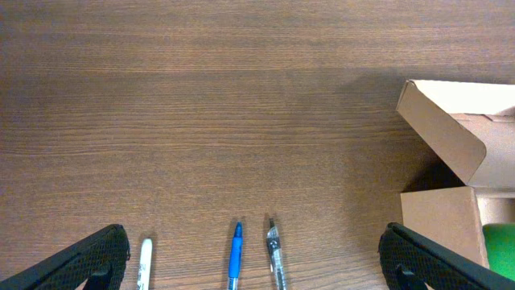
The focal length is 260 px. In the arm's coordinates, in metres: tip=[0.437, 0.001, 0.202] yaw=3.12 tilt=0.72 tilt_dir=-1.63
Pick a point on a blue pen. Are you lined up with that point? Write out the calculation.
Blue pen: at (235, 262)
Going straight down, the gripper lands at: (251, 223)
Offset right in the picture: about -0.016 m
Offset up in the picture: about -0.039 m
Picture right, in the arm's axes = (cos(yaw), sin(yaw)) = (cos(3.12), sin(3.12)) = (-1.000, 0.022)
Picture up, in the arm's axes = (-sin(yaw), cos(yaw)) = (-0.022, -1.000)
Move = offset right * picture right + offset up * picture up = -0.016 * (-1.000, 0.022) + (-0.039) * (-0.022, -1.000) = (0.017, 0.039) m
Goal = tip + move = (0.437, 0.001) + (0.017, 0.039) = (0.454, 0.040) m
Distance to move = sqrt(0.017^2 + 0.039^2) = 0.043 m
Lined up (within 0.02 m)? 0.043 >= 0.02, so no
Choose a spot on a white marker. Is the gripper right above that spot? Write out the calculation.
White marker: at (143, 274)
Going straight down, the gripper lands at: (251, 223)
Offset right in the picture: about -0.113 m
Offset up in the picture: about -0.052 m
Picture right, in the arm's axes = (cos(yaw), sin(yaw)) = (cos(3.12), sin(3.12)) = (-1.000, 0.022)
Picture up, in the arm's axes = (-sin(yaw), cos(yaw)) = (-0.022, -1.000)
Move = offset right * picture right + offset up * picture up = -0.113 * (-1.000, 0.022) + (-0.052) * (-0.022, -1.000) = (0.114, 0.050) m
Goal = tip + move = (0.437, 0.001) + (0.114, 0.050) = (0.551, 0.051) m
Distance to move = sqrt(0.114^2 + 0.050^2) = 0.124 m
Lined up (within 0.02 m)? 0.124 >= 0.02, so no
